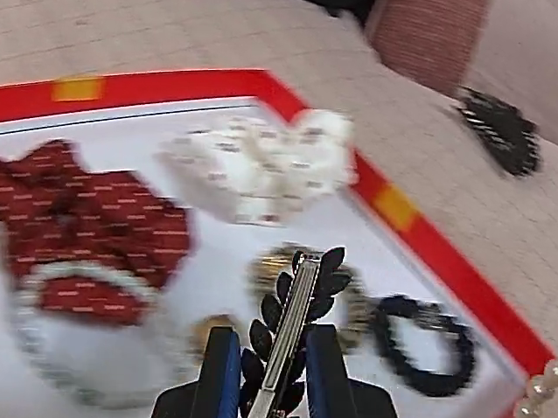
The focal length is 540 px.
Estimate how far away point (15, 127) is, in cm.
26.5
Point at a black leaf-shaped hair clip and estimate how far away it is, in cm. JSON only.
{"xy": [289, 319], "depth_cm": 13.2}
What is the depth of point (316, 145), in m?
0.27
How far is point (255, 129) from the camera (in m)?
0.29
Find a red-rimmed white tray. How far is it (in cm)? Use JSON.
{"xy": [122, 83], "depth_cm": 29.9}
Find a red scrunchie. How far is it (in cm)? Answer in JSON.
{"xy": [87, 223], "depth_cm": 20.8}
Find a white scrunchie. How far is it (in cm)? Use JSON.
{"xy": [270, 166], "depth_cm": 26.7}
